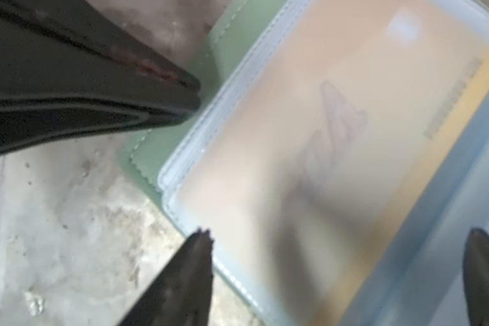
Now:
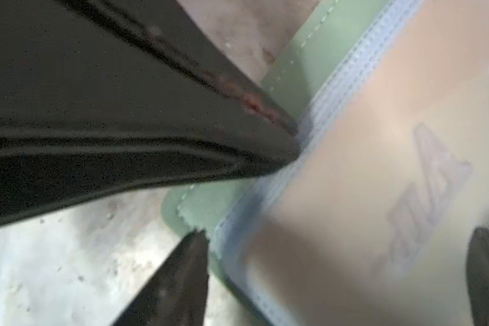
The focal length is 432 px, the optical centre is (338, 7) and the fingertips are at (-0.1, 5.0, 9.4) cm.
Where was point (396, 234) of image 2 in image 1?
[303, 173]
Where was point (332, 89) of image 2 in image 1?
[256, 55]
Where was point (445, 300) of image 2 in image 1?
[346, 230]
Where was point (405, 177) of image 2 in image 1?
[312, 126]
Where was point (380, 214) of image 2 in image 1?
[290, 158]
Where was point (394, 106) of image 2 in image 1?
[304, 67]
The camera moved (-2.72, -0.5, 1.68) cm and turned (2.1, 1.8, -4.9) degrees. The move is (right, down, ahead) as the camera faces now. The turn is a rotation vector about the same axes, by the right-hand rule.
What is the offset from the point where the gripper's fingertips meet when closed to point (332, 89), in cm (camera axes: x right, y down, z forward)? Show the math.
In image 1: (256, 55)
Lens distortion: small
Corrected for the turn = (256, 55) rotated by (-2.1, -1.8, 4.9) degrees = (237, 64)
Parallax in x = 237 - 332 = -95 px
Pixels from centre = 237 - 338 = -101 px
Depth = (focal length · move right - pixels from centre · move ahead) / parallax = (432 · (-2.72) - (-101) · 1.68) / (-95) = (-1175.04 - (-169.68)) / (-95) = -1005.36 / (-95) = 10.6 cm
Right of the camera = (x - centre x) · depth / focal length = (332 - 338) · 10.6 / 432 = -0.1 cm
Down from the camera = (y - centre y) · depth / focal length = (89 - 7) · 10.6 / 432 = 2.0 cm
Offset = (right, down, depth) - fingertips = (-0.1, 2.0, 10.6) - (-0.1, 5.0, 9.4) = (0.0, -3.0, 1.2) cm
Between the fingers? no
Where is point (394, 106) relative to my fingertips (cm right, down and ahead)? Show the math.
In image 1: (304, 67)
Lens distortion: small
Corrected for the turn = (304, 67) rotated by (-2.1, -1.8, 4.9) degrees = (284, 80)
Parallax in x = 284 - 394 = -110 px
Pixels from centre = 284 - 338 = -54 px
Depth = (focal length · move right - pixels from centre · move ahead) / parallax = (432 · (-2.72) - (-54) · 1.68) / (-110) = (-1175.04 - (-90.72)) / (-110) = -1084.32 / (-110) = 9.9 cm
Right of the camera ≈ 1.3 cm
Down from the camera ≈ 2.1 cm
Offset = (right, down, depth) - fingertips = (1.3, 2.1, 9.9) - (-0.1, 5.0, 9.4) = (1.4, -2.9, 0.5) cm
Between the fingers? no
